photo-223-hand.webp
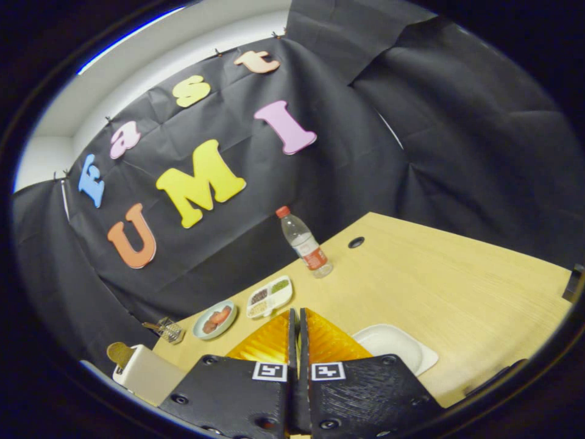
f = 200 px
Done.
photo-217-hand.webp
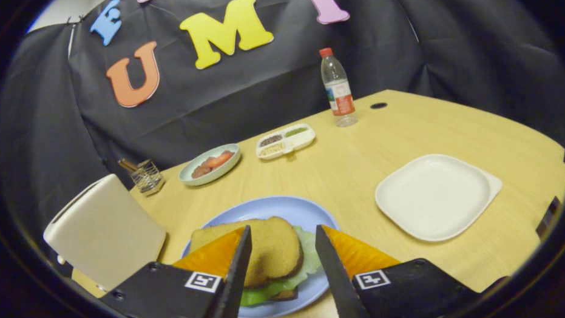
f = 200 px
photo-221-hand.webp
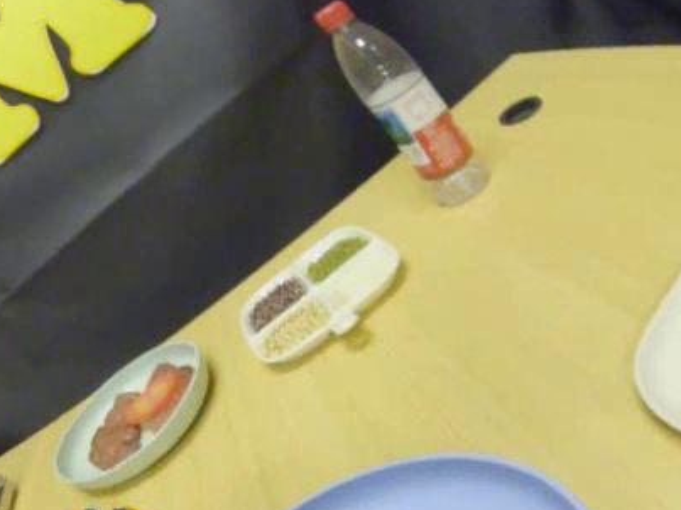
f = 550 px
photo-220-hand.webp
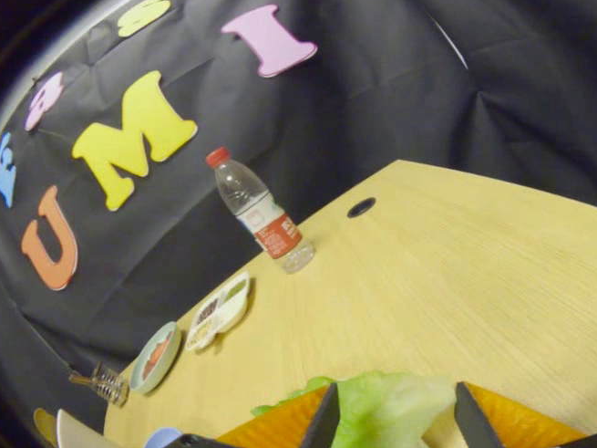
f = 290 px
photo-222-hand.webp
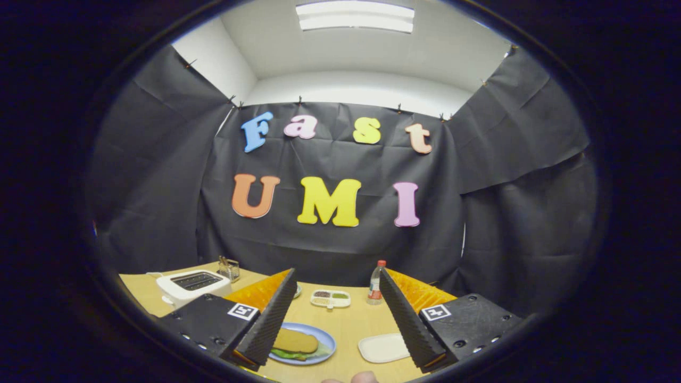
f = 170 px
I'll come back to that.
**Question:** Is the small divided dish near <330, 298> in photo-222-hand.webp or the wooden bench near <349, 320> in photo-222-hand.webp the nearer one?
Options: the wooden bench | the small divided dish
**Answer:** the wooden bench

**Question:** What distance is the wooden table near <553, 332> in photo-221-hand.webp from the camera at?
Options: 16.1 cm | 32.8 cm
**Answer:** 32.8 cm

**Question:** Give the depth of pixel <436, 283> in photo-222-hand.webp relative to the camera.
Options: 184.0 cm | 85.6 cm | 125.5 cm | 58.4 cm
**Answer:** 85.6 cm

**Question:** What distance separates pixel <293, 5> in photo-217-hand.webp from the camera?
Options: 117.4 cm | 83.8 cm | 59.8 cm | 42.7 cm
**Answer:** 59.8 cm

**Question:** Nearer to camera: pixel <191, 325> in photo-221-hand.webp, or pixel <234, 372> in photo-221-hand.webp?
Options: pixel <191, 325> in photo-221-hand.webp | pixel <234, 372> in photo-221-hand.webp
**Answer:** pixel <234, 372> in photo-221-hand.webp

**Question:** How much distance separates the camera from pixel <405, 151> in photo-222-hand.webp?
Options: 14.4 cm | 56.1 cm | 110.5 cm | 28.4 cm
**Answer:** 110.5 cm

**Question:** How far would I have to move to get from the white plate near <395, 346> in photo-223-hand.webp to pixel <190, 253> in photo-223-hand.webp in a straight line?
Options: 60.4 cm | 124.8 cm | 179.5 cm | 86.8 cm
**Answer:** 86.8 cm

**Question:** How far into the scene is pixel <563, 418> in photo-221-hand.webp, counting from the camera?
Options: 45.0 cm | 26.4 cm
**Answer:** 26.4 cm

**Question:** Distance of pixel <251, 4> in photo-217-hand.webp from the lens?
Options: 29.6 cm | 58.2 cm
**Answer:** 58.2 cm

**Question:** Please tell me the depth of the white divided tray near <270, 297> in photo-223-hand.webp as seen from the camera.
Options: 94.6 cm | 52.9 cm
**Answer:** 52.9 cm

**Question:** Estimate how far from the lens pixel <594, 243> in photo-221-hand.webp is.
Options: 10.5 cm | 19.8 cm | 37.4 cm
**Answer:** 37.4 cm

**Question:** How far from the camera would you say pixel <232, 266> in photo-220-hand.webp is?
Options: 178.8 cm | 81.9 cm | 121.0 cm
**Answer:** 81.9 cm

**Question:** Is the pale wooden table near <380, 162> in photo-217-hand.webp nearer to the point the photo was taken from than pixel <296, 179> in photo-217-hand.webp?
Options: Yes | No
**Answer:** Yes

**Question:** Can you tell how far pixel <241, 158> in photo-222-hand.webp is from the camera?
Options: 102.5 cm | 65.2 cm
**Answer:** 102.5 cm

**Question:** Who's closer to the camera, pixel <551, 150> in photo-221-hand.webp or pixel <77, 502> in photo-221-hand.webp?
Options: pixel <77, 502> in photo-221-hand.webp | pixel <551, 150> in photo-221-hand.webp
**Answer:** pixel <77, 502> in photo-221-hand.webp

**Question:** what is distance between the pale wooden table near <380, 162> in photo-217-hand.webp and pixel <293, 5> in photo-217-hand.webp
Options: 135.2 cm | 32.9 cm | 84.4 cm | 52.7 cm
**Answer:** 84.4 cm

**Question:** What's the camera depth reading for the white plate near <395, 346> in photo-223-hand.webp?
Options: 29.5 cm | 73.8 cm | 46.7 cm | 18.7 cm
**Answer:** 18.7 cm

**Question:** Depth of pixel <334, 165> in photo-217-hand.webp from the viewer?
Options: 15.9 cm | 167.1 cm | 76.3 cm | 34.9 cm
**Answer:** 34.9 cm

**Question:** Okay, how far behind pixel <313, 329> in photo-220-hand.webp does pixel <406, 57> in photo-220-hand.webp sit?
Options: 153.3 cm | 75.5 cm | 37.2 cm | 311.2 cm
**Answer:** 37.2 cm

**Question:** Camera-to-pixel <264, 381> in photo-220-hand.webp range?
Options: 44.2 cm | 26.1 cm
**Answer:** 26.1 cm

